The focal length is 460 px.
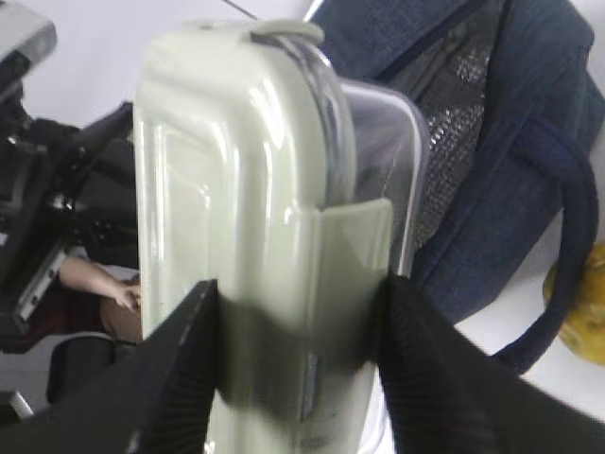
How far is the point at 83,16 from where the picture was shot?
2.378 ft

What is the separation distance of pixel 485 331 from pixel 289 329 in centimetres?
30.2

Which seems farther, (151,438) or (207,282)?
(207,282)

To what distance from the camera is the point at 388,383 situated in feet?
0.340

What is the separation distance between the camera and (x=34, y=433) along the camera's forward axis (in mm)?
59

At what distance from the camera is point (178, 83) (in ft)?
0.365

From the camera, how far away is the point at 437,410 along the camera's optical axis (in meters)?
0.072

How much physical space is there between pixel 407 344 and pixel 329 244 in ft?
0.081

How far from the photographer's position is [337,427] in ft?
0.355

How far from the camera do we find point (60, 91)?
2.627 ft

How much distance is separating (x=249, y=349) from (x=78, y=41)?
79.2 cm

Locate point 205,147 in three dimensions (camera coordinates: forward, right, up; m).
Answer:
(0.102, -0.022, 0.014)

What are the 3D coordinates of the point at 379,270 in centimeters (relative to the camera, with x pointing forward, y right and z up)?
(10.0, 1.6, -1.3)

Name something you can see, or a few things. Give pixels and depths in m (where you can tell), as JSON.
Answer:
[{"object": "lunch bag", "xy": [515, 132]}, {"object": "lunch box", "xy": [237, 181], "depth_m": 0.093}]

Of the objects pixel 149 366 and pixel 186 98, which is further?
pixel 186 98

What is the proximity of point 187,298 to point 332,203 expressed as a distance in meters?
0.039

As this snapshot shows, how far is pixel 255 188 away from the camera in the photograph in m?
0.092

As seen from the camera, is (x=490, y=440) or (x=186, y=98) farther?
(x=186, y=98)
